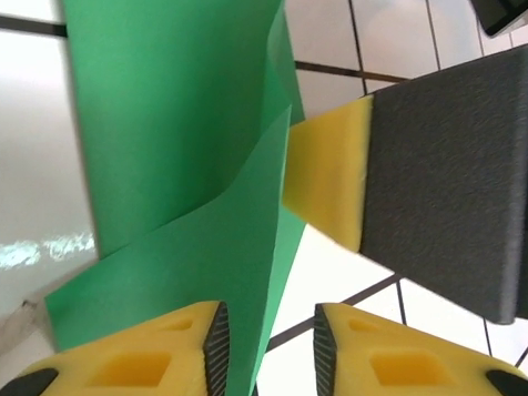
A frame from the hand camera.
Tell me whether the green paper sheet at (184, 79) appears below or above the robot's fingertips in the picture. The green paper sheet at (184, 79) appears above the robot's fingertips in the picture.
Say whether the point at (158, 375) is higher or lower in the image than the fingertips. In the image, the point at (158, 375) appears lower than the fingertips.
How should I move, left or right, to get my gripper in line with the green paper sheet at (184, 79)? The answer is left.
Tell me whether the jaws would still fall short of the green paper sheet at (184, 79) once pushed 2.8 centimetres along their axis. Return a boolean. true
